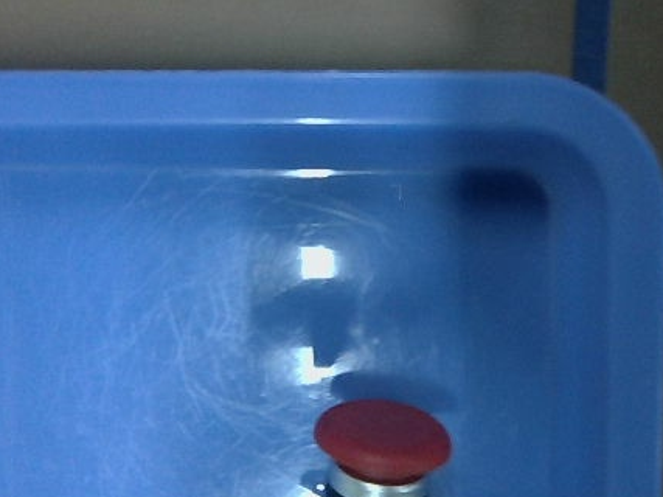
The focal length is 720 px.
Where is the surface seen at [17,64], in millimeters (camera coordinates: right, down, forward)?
(-91, -54, 219)

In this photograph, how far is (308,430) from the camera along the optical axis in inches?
8.40

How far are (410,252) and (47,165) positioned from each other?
106 millimetres

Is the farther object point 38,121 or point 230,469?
point 230,469

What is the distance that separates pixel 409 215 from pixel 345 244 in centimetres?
2.0

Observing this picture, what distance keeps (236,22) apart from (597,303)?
127 millimetres

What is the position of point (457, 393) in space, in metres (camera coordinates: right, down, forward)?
(0.037, 0.042, 0.207)

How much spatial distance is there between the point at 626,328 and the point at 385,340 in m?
0.067

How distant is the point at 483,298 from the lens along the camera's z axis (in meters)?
0.202

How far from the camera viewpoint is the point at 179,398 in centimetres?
21.7

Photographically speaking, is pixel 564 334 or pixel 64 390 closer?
pixel 564 334

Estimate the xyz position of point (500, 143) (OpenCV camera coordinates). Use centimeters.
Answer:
(4.4, -2.7, 18.6)

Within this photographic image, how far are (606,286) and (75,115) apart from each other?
0.472ft

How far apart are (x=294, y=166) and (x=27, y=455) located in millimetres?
121

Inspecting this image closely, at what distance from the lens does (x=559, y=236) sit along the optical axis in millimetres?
195

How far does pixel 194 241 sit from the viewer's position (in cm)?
21.1

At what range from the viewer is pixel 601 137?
0.577ft

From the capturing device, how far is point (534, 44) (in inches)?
7.73

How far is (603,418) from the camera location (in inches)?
7.51

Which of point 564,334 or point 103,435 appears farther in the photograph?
point 103,435

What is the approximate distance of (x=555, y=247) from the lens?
0.195 metres
